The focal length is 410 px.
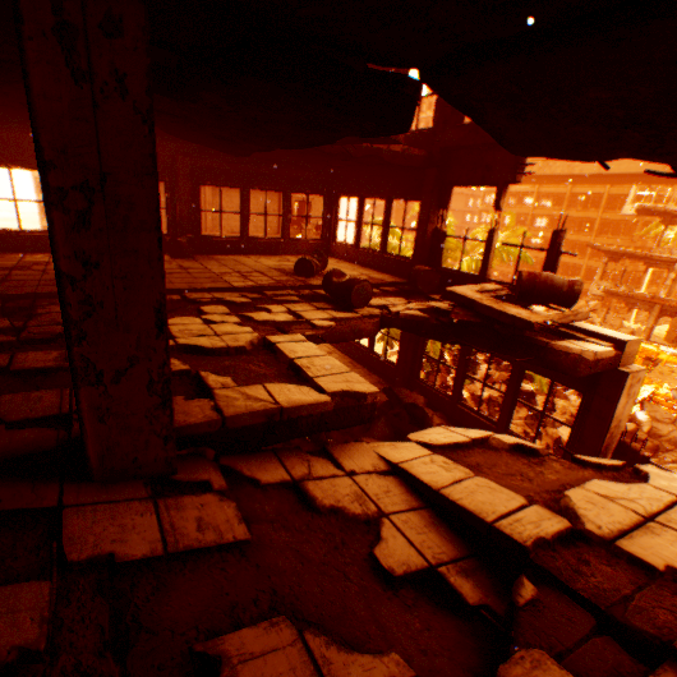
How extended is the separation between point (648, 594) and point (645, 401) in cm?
2684

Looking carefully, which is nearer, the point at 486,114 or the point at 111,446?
the point at 111,446

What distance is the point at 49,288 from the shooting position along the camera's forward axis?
6.93 m

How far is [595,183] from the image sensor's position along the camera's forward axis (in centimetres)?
5114

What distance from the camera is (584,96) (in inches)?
114

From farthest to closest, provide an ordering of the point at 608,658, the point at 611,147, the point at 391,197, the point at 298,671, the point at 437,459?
the point at 391,197 → the point at 437,459 → the point at 611,147 → the point at 608,658 → the point at 298,671

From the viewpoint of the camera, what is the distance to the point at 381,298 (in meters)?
8.75

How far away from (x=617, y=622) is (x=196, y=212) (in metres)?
12.3

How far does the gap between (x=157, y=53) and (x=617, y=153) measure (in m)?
3.68

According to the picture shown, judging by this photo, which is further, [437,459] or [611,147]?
[437,459]

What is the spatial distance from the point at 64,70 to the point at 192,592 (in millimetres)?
2841

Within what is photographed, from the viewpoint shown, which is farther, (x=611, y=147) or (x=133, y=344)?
(x=611, y=147)

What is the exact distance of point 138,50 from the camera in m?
2.24

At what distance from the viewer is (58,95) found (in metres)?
2.12

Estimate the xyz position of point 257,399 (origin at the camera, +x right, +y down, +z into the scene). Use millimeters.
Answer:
(-758, 571, 3731)

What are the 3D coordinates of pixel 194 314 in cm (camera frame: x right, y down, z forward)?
(-237, -37, 665)

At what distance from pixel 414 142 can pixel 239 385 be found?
28.4ft

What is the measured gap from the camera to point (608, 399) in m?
6.74

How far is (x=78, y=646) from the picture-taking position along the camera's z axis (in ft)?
5.84

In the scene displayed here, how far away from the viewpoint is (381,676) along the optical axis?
1.95 m

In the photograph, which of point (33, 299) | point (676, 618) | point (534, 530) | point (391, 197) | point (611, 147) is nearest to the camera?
point (676, 618)

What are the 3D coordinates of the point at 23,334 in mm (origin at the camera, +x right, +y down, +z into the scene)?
(-3980, -46, 5014)

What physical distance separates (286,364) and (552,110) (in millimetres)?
3434
